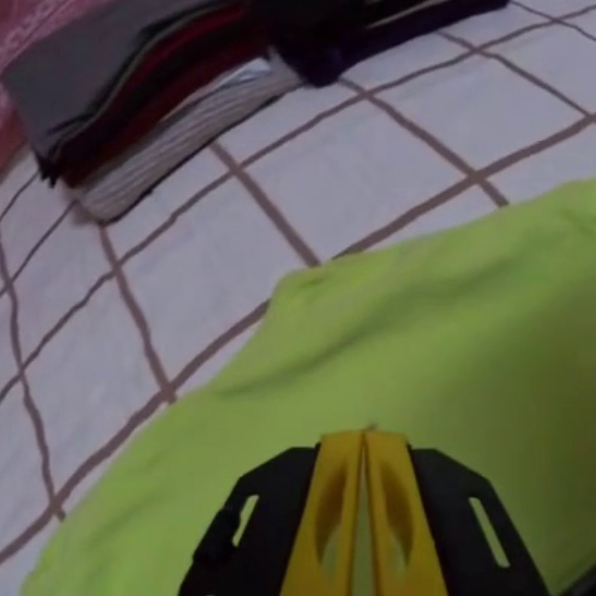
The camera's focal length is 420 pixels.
From the lens, the spot at pixel (x=485, y=92) is about 46.6 cm away.
For the spot at pixel (x=159, y=96) versus the spot at pixel (x=220, y=126), the deeper object is the spot at pixel (x=220, y=126).
The spot at pixel (x=159, y=96) lies at a distance from the spot at pixel (x=125, y=509) of about 43.7 cm.
The segment joining the spot at pixel (x=497, y=119) and the spot at pixel (x=220, y=126) has a length of 32.9 cm.
The depth of the spot at pixel (x=125, y=509) is 29.8 cm.
From where the picture was taken, the spot at pixel (x=547, y=542) is about 22.8 cm away.
